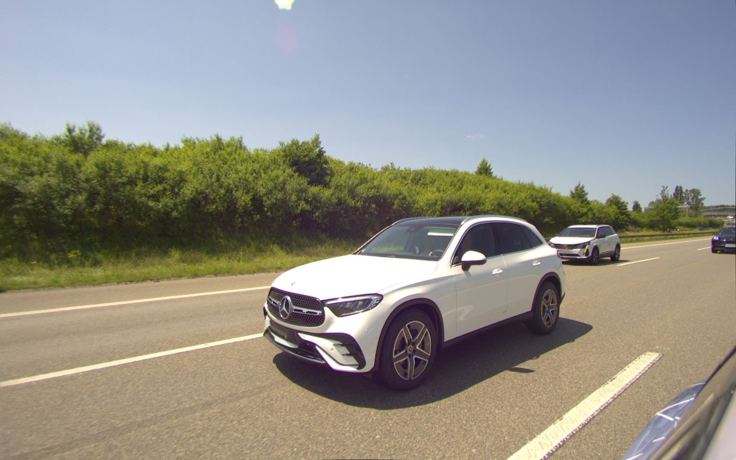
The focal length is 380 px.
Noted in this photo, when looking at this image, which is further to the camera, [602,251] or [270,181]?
[270,181]

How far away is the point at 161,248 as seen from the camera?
17.2 m

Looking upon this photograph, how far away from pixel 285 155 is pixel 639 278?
73.5 feet

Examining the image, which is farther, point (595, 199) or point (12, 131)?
point (595, 199)

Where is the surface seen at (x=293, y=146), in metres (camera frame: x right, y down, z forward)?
(-4.72, -5.15, 25.85)

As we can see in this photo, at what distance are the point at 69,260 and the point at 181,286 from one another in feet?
27.3

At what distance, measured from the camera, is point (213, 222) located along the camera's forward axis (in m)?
22.0

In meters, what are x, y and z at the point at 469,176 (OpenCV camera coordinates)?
(11.86, -5.26, 42.29)

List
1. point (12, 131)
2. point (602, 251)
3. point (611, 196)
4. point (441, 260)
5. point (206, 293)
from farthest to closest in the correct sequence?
point (611, 196) → point (12, 131) → point (602, 251) → point (206, 293) → point (441, 260)

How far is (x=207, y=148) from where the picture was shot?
23.4m

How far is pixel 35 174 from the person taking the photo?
16573 millimetres

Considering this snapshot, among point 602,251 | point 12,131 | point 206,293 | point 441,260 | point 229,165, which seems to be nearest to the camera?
point 441,260

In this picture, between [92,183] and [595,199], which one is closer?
[92,183]

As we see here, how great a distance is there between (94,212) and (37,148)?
4499mm

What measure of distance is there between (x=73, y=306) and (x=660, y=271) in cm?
1626

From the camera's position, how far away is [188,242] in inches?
745

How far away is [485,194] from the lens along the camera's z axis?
38.4 metres

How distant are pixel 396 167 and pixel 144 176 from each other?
2914cm

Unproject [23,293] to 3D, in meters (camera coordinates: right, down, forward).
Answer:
(-7.66, 1.46, 8.60)

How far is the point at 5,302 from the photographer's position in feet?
24.5

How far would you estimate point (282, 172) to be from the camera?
24.5 metres

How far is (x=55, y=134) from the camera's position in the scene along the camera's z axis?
20167 millimetres

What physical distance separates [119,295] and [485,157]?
53500 mm
